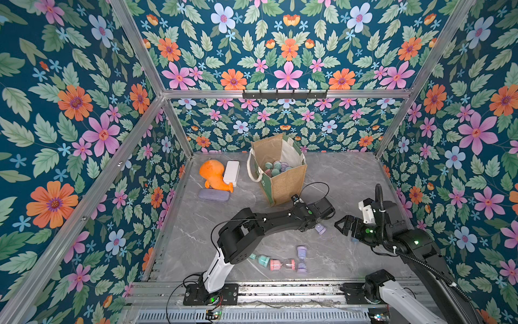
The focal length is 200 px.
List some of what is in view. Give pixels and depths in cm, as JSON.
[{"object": "purple hourglass near bag", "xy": [284, 164], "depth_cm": 106.9}, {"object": "orange plush toy", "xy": [212, 171], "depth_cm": 104.1}, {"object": "purple hourglass front", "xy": [302, 250], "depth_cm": 84.0}, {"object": "white rectangular box", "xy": [231, 170], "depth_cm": 108.9}]
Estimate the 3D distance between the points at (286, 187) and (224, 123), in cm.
51.3
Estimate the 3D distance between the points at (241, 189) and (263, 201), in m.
0.141
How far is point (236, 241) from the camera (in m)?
0.515
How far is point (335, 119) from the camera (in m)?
1.087
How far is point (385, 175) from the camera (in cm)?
118.3
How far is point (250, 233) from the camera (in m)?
0.492
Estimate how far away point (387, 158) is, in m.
1.181
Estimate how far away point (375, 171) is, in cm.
114.7
